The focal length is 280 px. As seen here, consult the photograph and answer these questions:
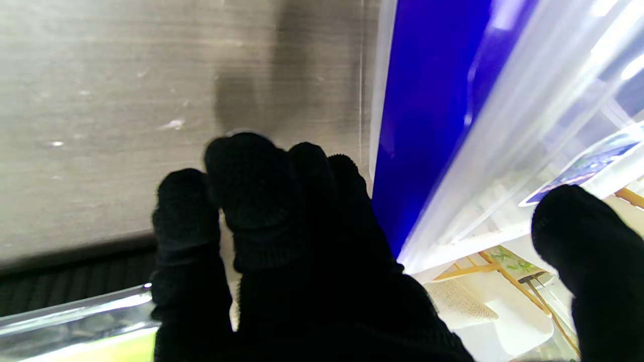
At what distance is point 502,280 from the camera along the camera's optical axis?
55.9 centimetres

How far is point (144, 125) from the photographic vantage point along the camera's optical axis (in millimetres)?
115

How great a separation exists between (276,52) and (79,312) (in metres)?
0.184

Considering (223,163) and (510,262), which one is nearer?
(223,163)

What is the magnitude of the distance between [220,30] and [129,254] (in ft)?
0.575

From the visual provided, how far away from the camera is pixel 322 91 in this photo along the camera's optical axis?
0.425ft

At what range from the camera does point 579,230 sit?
0.071m

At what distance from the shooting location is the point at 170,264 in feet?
0.297

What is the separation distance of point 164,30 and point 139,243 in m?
0.157

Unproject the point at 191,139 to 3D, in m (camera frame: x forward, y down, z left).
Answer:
(0.129, -0.018, 0.064)

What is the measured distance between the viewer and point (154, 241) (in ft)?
0.637

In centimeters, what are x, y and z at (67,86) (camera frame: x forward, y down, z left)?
(9.4, -3.2, 9.0)

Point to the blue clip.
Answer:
(428, 110)

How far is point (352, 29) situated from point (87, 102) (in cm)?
10.4

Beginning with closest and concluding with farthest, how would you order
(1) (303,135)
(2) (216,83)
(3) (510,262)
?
(2) (216,83) < (1) (303,135) < (3) (510,262)

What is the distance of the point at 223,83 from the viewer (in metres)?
0.111

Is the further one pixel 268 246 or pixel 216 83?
pixel 216 83

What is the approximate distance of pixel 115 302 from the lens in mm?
162
